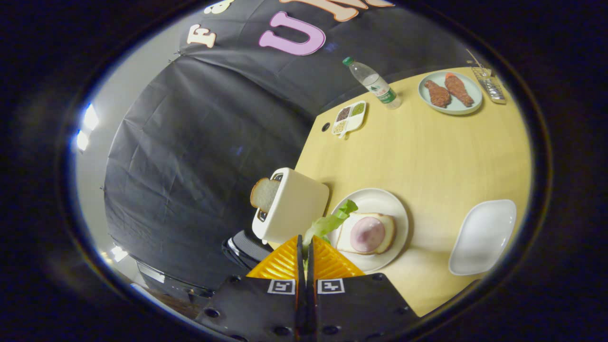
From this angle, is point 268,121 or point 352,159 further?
point 268,121

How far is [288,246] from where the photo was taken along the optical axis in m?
0.120

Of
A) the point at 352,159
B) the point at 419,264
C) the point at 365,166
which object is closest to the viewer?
the point at 419,264

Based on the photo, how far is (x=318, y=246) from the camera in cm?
11.9

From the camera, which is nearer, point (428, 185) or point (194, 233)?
point (428, 185)

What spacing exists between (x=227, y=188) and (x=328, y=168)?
62.0cm

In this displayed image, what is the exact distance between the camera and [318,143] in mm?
687

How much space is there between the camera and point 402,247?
0.735 ft

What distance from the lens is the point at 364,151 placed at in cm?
43.0

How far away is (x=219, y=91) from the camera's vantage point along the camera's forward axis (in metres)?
0.655

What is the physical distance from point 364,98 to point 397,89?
0.169 metres

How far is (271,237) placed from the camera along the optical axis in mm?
357

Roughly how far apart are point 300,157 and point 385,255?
0.632 m

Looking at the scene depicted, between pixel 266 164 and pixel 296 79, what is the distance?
1.925 ft

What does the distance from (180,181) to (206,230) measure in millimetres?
389

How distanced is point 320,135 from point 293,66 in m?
0.441

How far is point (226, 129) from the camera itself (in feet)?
2.452

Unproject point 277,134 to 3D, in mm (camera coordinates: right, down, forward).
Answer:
(-182, -295, 884)

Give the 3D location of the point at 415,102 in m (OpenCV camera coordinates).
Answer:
(0.316, -0.251, 0.321)

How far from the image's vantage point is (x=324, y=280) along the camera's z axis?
0.219ft

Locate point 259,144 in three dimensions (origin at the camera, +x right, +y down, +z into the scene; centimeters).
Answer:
(-27.9, -22.0, 85.5)

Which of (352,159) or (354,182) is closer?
(354,182)

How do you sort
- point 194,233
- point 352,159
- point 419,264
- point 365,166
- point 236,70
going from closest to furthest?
1. point 419,264
2. point 365,166
3. point 352,159
4. point 236,70
5. point 194,233
